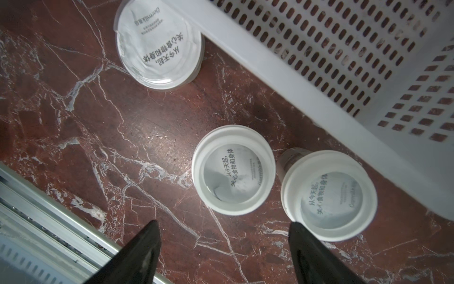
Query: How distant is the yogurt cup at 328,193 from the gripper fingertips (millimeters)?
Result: The yogurt cup at 328,193 is 102 millimeters away.
